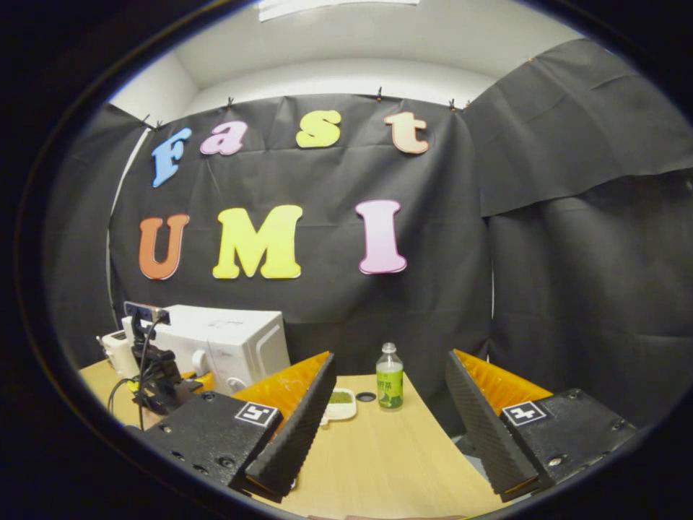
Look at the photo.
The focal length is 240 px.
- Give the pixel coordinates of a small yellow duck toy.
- I can't spot any small yellow duck toy.
- Find a microwave and give the pixel.
- (x=229, y=347)
- How far is it from the spot at pixel (x=416, y=210) over to the spot at pixel (x=424, y=110)? Tell me briefly.
- It comes to 66.2cm.
